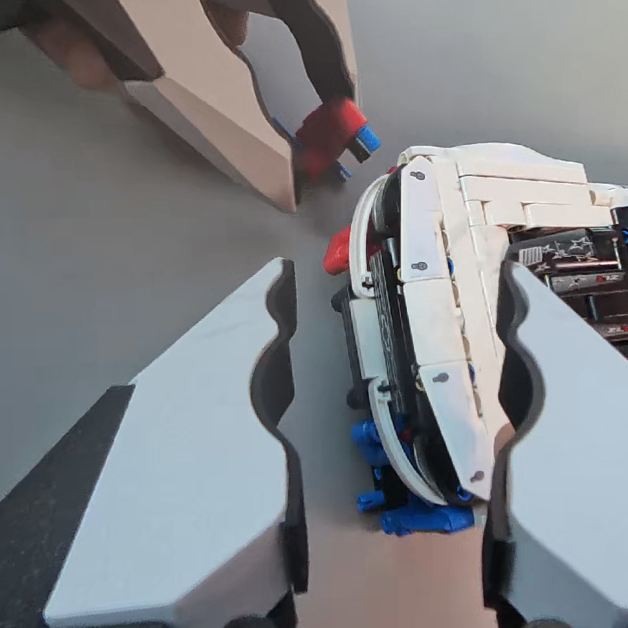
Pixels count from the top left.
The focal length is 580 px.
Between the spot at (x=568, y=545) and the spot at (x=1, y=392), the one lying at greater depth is the spot at (x=1, y=392).
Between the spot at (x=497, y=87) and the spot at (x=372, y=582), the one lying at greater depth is the spot at (x=497, y=87).
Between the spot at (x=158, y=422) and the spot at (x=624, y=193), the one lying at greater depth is the spot at (x=624, y=193).
